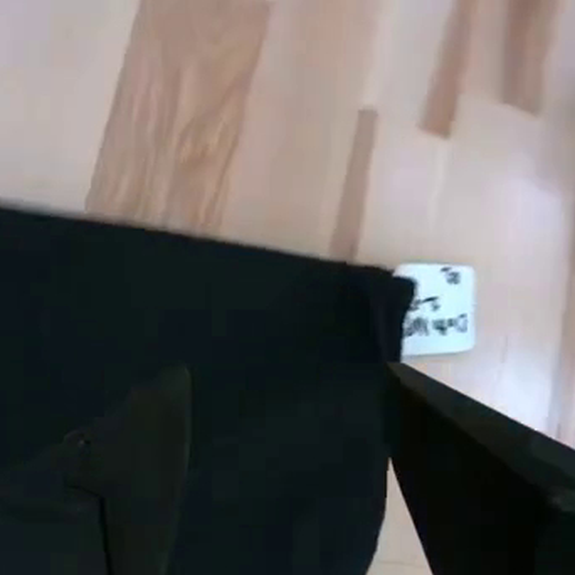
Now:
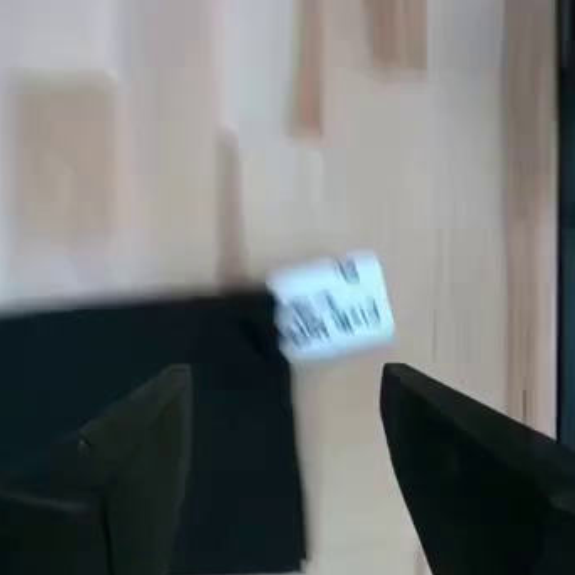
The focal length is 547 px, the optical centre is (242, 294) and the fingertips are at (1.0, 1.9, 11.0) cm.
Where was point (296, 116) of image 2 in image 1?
[429, 116]
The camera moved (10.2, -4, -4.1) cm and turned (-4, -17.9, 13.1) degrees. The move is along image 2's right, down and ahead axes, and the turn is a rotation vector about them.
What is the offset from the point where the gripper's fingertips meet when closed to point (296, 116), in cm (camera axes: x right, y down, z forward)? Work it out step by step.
Same point in image 1: (429, 116)
Lens distortion: small
Corrected for the turn = (429, 116) rotated by (4, 17.9, -13.1) degrees = (595, -29)
Disparity in x = 595 - 296 = 299 px
Pixels from centre = 595 - 242 = 353 px
Depth = (focal length * move right - pixels from centre * move ahead) / disparity = (547 * 10.2 - 353 * (-4.1)) / 299 = (5579.4 - (-1447.3)) / 299 = 7026.7 / 299 = 23.5 cm
Right of the camera = (x - centre x) * depth / focal length = (296 - 242) * 23.5 / 547 = 2.3 cm
Down from the camera = (y - centre y) * depth / focal length = (116 - 294) * 23.5 / 547 = -7.6 cm
From the fingertips = (right, down, depth) - fingertips = (2.3, -7.6, 23.5) - (1.0, 1.9, 11.0) = (1.3, -9.5, 12.5) cm
Would the fingertips close on that exact spot? no
